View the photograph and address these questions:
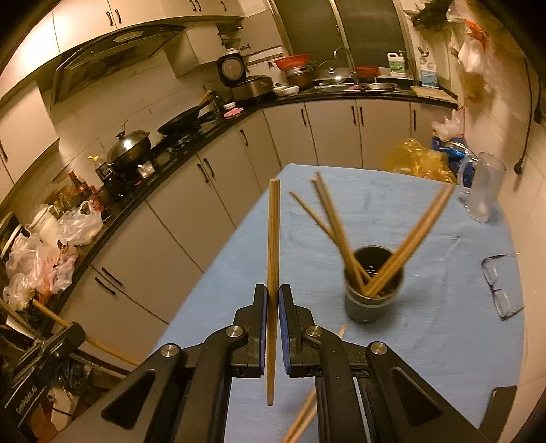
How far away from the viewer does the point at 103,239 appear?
0.67m

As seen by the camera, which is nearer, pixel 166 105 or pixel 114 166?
pixel 114 166

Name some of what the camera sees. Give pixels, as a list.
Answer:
- dark cup [374,296]
- clear jug [483,191]

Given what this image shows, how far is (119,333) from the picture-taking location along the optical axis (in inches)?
29.67

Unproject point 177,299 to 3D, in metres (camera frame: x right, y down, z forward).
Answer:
(-0.524, 0.368, 1.080)

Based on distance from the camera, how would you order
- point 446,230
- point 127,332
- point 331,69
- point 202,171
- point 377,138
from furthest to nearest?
point 331,69, point 377,138, point 202,171, point 127,332, point 446,230

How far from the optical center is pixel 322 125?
1324mm

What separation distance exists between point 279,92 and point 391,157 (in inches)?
44.16

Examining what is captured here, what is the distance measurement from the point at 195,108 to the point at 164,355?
140.4cm

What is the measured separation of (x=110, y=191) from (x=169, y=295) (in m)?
0.64

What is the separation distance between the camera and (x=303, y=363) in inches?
2.66

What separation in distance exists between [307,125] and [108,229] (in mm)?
1420

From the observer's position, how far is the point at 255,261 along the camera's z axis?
0.43m

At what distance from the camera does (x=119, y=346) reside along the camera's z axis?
0.75 meters

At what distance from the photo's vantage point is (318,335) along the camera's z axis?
0.08 metres

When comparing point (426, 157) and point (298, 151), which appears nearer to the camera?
point (426, 157)

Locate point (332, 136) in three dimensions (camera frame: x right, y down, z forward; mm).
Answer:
(458, -722, 1359)

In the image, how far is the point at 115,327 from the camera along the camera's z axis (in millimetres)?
734
